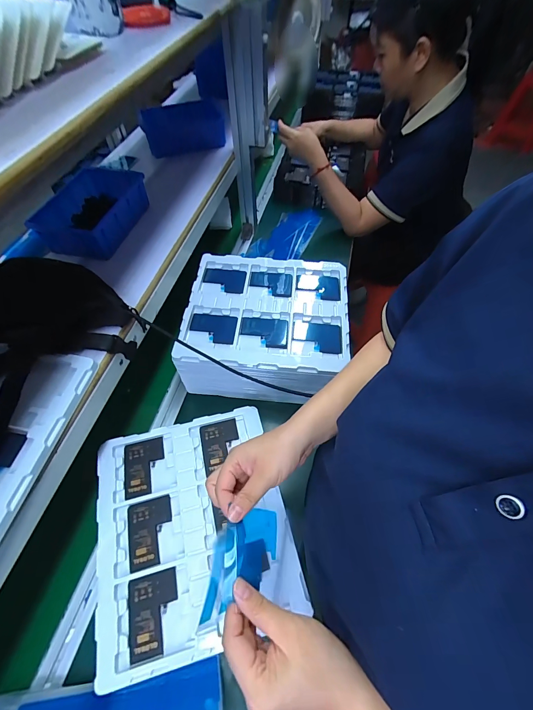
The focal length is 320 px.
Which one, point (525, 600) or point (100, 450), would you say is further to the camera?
point (100, 450)

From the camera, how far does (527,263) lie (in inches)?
7.39

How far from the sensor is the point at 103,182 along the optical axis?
2.060 ft

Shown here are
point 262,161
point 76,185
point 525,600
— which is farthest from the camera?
point 262,161

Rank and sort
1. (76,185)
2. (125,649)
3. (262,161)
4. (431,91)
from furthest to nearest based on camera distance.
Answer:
(262,161) > (431,91) > (76,185) > (125,649)

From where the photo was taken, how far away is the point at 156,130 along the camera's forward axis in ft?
2.406

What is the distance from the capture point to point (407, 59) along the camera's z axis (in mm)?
714

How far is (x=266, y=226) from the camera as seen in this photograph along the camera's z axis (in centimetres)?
97.4

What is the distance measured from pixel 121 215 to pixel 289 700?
2.231 ft

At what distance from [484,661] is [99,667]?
1.504ft

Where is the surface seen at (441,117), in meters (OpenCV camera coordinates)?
(0.423, -0.576, 0.766)

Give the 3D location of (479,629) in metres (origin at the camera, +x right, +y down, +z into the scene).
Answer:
(0.108, 0.139, 0.160)

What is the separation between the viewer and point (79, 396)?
0.413m

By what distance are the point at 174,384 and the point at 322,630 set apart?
496mm

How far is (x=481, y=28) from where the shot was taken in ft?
2.270

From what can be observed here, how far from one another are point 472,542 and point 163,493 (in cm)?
45.0

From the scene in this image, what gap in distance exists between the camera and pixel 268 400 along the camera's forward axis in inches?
25.87

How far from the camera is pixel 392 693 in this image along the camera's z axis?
0.648ft

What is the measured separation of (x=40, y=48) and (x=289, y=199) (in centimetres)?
74.9

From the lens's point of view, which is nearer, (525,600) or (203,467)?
(525,600)

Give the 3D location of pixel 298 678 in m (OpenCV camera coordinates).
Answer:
(0.024, 0.240, 0.235)

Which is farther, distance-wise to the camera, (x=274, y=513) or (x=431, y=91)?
(x=431, y=91)

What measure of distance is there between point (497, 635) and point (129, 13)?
2.675ft
